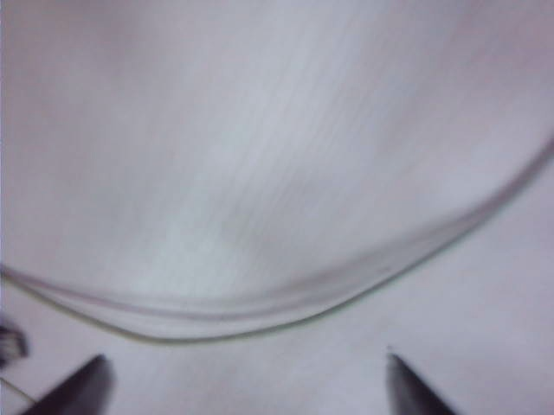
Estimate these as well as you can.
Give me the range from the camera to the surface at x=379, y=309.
about 14.9 cm
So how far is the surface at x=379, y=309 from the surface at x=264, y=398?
about 6.8 cm
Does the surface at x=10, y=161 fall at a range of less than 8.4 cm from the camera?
no
